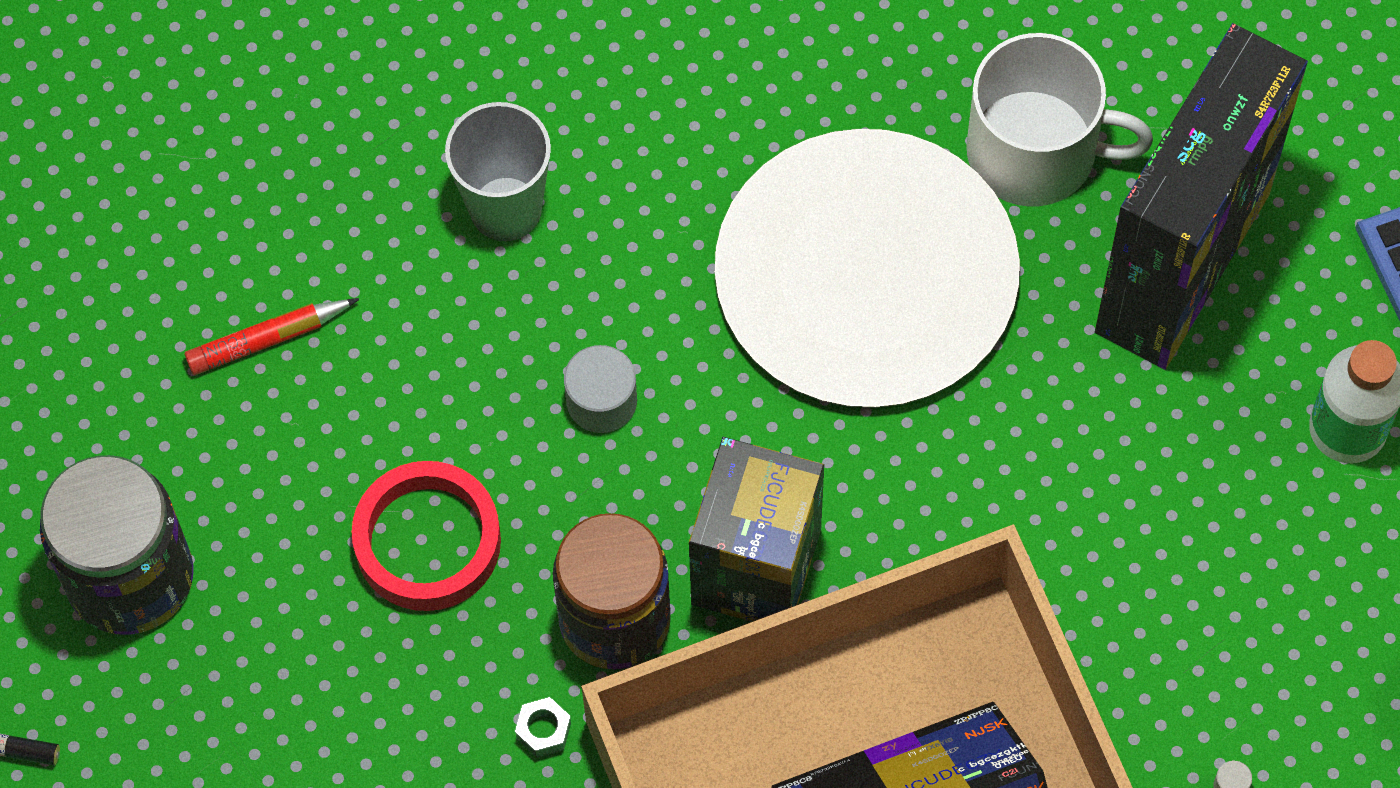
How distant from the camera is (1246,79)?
250.4cm

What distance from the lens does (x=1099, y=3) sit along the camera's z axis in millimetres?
2755

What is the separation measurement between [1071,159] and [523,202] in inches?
14.66

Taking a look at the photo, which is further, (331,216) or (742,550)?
(331,216)

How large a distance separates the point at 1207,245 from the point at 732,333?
13.59 inches

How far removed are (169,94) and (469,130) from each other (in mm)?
241

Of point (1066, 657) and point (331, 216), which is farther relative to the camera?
point (331, 216)

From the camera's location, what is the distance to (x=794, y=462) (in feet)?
8.184

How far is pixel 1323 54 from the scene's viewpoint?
2738 mm

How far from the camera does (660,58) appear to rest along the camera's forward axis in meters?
2.743

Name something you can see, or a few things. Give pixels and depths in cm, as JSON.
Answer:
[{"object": "box", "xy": [1198, 195], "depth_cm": 247.3}]

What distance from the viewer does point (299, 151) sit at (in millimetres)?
2718

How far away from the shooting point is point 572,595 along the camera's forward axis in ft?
8.116

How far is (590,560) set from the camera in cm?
248.3

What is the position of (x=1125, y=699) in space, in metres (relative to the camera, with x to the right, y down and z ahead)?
(0.280, 0.201, 2.558)

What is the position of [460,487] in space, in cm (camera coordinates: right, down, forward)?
(-16.0, 6.2, 259.7)

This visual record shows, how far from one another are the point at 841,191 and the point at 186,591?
52.8 centimetres
